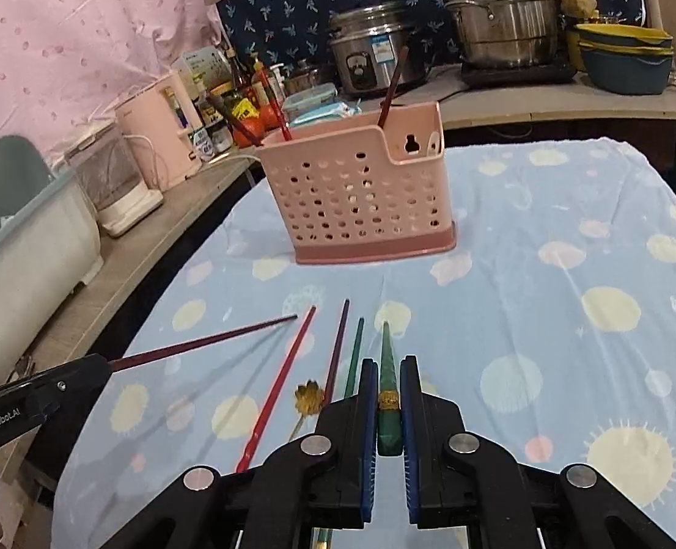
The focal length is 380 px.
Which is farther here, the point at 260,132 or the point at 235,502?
the point at 260,132

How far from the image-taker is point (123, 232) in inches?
26.64

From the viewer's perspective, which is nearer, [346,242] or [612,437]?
[612,437]

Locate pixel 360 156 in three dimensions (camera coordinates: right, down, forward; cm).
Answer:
(2.0, -11.1, 34.5)

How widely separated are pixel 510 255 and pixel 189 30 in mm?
1302

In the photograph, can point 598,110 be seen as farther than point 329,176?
Yes

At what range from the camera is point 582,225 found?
1.127 feet

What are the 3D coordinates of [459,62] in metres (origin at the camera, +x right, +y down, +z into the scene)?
(0.394, -0.732, 1.105)

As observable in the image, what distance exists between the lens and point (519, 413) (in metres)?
0.22

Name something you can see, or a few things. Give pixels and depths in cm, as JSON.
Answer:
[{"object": "pink basket", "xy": [358, 197], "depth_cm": 37.0}]

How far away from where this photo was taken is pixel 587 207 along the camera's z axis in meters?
0.36

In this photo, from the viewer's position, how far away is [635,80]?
0.52 metres

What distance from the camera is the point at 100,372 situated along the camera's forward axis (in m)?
0.19

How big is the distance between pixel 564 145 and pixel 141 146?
2.749 ft

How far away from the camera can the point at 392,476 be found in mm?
223

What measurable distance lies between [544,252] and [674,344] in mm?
160

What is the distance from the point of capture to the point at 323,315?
367mm

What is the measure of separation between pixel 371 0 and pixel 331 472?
4.311 ft
